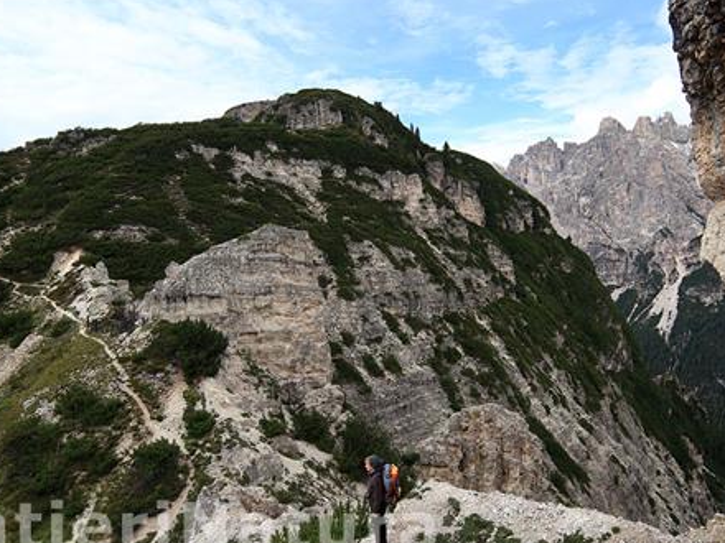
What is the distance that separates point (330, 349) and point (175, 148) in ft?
138

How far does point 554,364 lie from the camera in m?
70.1

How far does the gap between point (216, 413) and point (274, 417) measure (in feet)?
13.2

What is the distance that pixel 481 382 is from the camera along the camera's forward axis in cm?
4983

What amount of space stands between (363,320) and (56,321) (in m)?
23.1

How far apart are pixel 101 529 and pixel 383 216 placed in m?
57.2

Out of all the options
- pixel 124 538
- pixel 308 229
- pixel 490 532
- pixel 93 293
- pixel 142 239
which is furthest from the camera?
pixel 308 229

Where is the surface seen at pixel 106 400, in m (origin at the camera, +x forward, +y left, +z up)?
(26.95, 13.14, -6.64)

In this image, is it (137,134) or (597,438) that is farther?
(137,134)

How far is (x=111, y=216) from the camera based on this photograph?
158 ft

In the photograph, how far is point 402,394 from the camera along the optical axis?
135 feet

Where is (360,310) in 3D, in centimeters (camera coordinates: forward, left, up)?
(4641, 22, -344)

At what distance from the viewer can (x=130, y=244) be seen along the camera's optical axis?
44.3 meters

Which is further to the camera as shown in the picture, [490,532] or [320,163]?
[320,163]

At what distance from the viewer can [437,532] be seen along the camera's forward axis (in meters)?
15.0

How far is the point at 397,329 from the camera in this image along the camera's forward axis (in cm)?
4892

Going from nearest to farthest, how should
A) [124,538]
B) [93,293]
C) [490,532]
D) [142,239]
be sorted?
[490,532], [124,538], [93,293], [142,239]

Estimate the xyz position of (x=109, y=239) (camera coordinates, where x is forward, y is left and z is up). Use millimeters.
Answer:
(45423, 21794, 2754)

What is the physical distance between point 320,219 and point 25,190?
32.0 metres

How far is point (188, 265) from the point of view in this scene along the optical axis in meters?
35.1

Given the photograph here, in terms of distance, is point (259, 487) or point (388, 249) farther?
point (388, 249)

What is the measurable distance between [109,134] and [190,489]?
228ft

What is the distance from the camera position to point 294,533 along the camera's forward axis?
51.7 ft
